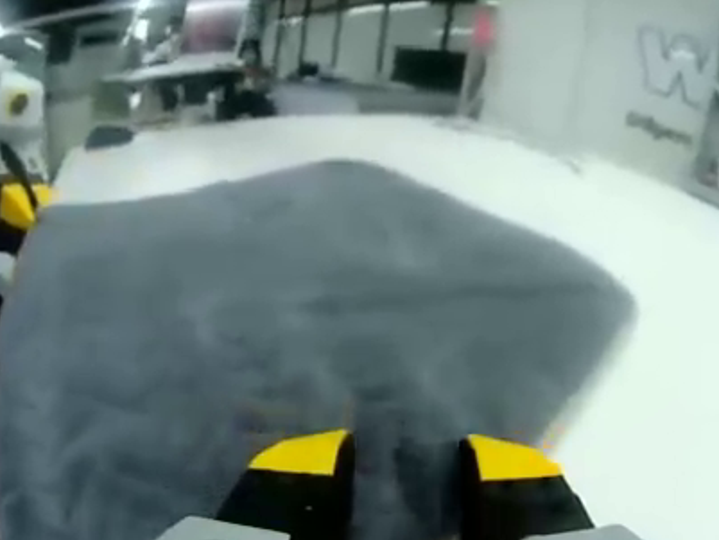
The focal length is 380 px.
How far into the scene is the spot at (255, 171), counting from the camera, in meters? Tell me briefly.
The distance between the lens and the spot at (255, 171) is 0.414 m.

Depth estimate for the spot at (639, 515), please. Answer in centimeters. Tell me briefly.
Along the camera's viewing axis, the spot at (639, 515) is 9.1 cm out.

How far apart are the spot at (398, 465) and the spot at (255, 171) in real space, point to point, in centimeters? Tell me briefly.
The distance from the spot at (398, 465) to the spot at (255, 171) is 37.4 cm.

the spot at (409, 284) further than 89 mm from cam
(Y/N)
Y

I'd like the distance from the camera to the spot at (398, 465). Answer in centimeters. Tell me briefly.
Looking through the camera, the spot at (398, 465) is about 11.0 cm away.

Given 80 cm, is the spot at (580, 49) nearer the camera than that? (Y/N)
N

